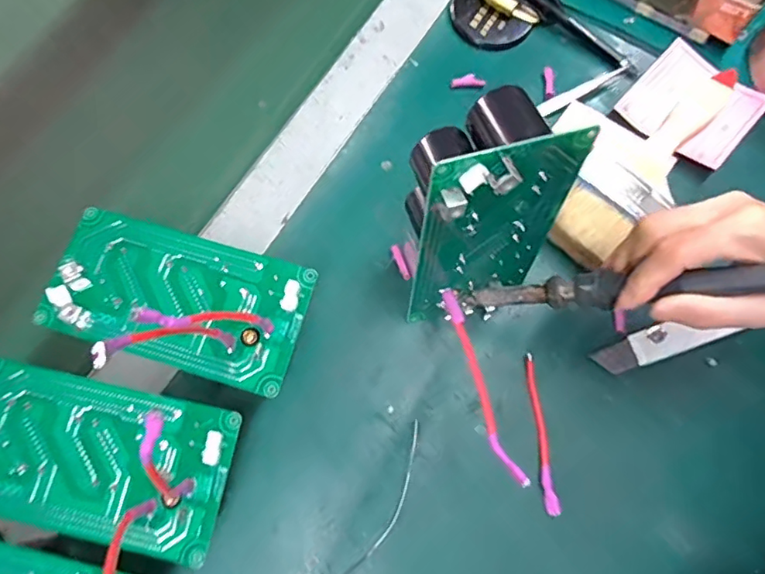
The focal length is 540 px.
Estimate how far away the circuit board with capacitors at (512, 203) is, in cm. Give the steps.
Endpoints: (524, 91), (408, 320)
Actual span ~ 14.9 cm
Span in pixels = sqrt((524 - 408)**2 + (320 - 91)**2) = 257 px
Distance = focal length * actual span / span in pixels = 540 * 14.9 / 257 = 31.3 cm
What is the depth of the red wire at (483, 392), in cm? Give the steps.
Endpoints: (443, 290), (520, 485)
Actual span ~ 11.8 cm
Span in pixels = sqrt((520 - 443)**2 + (485 - 290)**2) = 210 px
Distance = focal length * actual span / span in pixels = 540 * 11.8 / 210 = 30.3 cm
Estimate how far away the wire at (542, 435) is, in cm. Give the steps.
Endpoints: (524, 356), (554, 517)
Actual span ~ 10.5 cm
Span in pixels = sqrt((554 - 524)**2 + (517 - 356)**2) = 164 px
Distance = focal length * actual span / span in pixels = 540 * 10.5 / 164 = 34.6 cm
